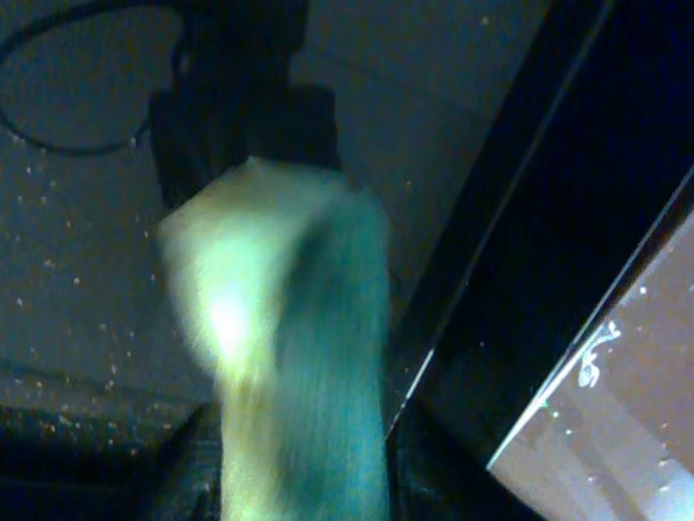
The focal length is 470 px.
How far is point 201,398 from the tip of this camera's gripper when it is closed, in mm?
84

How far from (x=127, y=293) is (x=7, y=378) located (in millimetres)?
53

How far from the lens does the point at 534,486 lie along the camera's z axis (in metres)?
0.227

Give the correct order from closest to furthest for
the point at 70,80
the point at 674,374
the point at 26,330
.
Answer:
the point at 70,80 < the point at 26,330 < the point at 674,374

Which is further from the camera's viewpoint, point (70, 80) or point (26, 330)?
point (26, 330)

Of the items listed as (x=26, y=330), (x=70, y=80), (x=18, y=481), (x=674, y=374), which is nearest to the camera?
(x=70, y=80)

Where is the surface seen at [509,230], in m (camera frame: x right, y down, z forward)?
(0.050, -0.009, 0.148)

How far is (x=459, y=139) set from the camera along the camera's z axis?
13.8cm

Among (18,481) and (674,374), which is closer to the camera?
(18,481)

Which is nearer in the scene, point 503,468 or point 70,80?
point 70,80

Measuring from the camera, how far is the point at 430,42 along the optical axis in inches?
4.91

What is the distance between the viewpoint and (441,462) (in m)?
0.070

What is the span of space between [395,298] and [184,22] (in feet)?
0.335

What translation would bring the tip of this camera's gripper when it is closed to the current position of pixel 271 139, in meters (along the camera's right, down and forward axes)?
(-0.013, -0.067, 0.033)

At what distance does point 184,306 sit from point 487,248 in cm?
9.9

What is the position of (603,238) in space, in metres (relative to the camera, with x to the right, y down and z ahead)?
(0.063, -0.006, 0.120)

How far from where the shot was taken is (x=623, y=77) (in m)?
0.122

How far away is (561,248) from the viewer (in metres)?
0.131

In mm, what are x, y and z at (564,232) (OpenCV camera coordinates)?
(58, -8, 131)

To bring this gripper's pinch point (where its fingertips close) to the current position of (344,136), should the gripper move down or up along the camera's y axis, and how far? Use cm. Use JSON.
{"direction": "up", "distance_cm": 6.8}

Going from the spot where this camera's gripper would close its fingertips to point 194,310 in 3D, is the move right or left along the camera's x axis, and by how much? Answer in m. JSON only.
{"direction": "left", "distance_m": 0.041}

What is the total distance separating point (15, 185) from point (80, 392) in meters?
0.074

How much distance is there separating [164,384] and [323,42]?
12.1cm

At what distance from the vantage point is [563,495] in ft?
0.771

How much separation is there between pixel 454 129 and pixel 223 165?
0.218 feet

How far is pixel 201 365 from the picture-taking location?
0.158 m

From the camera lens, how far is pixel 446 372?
16.4 cm
